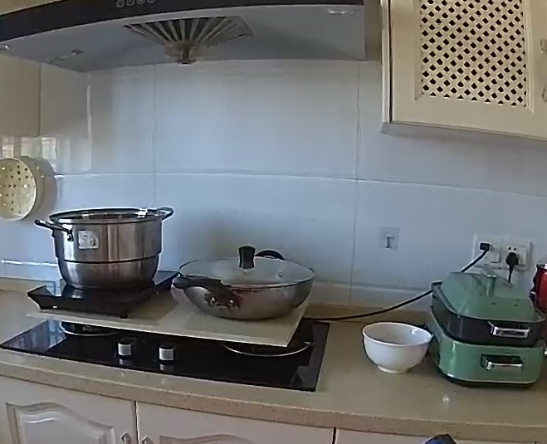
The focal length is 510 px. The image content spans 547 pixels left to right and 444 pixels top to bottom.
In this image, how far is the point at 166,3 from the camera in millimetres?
916

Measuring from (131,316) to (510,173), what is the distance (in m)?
1.048

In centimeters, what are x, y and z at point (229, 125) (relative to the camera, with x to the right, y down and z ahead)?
(-11.9, -27.2, 142.2)

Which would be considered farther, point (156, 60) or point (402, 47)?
point (156, 60)

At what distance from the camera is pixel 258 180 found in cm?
142.4

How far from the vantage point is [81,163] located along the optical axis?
1.520 m

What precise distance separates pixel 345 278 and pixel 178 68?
0.763m

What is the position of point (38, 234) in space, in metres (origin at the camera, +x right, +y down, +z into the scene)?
(-0.776, 0.025, 1.578)

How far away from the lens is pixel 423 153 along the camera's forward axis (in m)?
1.334

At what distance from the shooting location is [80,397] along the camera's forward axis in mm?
962

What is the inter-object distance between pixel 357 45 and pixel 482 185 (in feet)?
1.639

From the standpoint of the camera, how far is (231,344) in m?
1.134

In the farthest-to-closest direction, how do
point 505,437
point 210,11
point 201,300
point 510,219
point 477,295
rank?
point 510,219 > point 201,300 > point 477,295 > point 210,11 > point 505,437

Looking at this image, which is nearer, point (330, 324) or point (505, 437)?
point (505, 437)

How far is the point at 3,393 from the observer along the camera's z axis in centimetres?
100.4

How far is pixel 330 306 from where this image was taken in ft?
4.653

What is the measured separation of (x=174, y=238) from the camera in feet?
4.882

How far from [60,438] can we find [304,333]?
0.616 m

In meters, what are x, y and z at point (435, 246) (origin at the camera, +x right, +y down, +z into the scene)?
(0.442, 0.058, 1.351)

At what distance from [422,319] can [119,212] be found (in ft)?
2.797

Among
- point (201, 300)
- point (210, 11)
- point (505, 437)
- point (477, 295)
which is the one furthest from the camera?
point (201, 300)

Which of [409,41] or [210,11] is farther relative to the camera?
[409,41]

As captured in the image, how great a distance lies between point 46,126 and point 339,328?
3.617 feet
